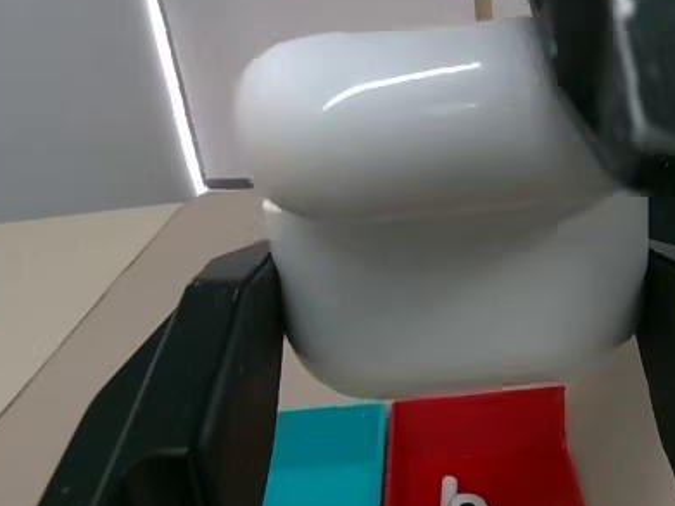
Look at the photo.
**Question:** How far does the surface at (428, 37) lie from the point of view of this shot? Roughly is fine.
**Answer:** 70 mm.

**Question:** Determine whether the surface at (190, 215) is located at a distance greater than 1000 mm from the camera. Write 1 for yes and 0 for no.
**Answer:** 0

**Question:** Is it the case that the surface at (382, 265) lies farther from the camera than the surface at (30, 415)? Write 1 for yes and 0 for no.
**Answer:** 0

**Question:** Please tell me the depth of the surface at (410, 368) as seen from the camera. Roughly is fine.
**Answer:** 90 mm.

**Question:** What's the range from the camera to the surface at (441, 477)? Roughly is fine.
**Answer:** 281 mm.

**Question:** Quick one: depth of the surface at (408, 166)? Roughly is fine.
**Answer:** 68 mm.

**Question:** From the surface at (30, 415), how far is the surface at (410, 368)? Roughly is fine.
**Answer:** 359 mm.

